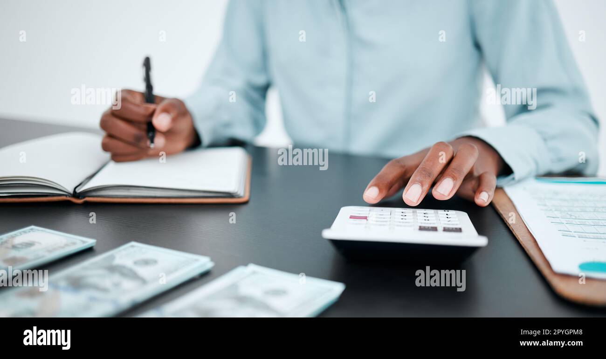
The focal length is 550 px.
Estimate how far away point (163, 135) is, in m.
0.581
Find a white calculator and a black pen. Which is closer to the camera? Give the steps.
White calculator: at (404, 233), depth ≈ 34.3 cm
Black pen: at (149, 98), depth ≈ 60.4 cm
Compare the depths: 34.3 < 60.4
Answer: white calculator
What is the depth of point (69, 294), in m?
0.302
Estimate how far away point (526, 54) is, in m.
0.627
